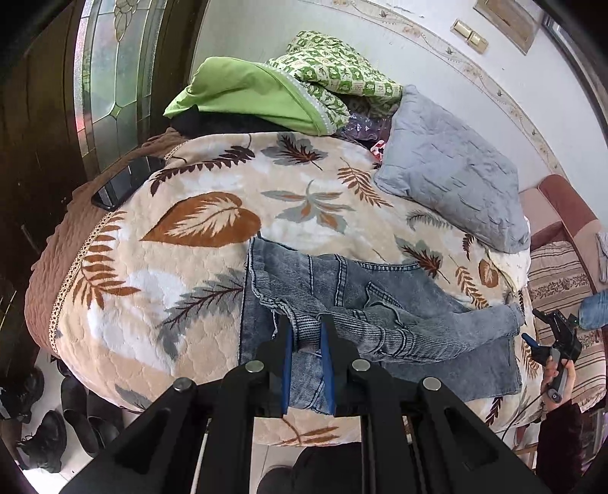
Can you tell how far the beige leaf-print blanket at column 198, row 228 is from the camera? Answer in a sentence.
It's about 0.289 m away.

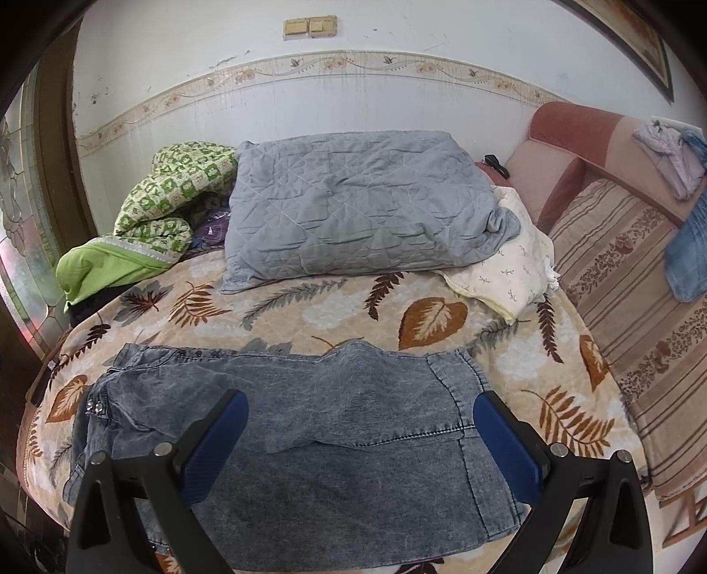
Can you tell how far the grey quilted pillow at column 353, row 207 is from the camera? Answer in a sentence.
It's about 0.515 m away.

